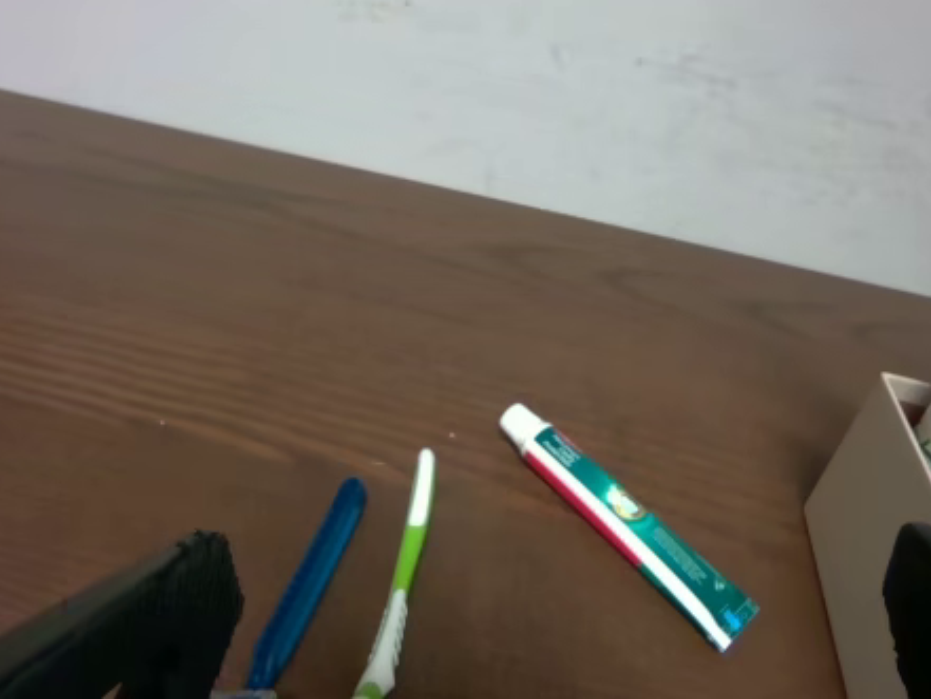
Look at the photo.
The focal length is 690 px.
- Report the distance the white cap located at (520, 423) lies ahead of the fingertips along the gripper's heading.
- Looks like 21 cm.
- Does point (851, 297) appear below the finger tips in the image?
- No.
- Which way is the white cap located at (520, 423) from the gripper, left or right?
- That's left.
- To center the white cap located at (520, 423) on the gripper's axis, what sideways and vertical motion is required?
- Shift 1 cm to the left and 12 cm down.
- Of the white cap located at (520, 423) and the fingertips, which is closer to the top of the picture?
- The white cap located at (520, 423) is closer to the top edge than the fingertips.
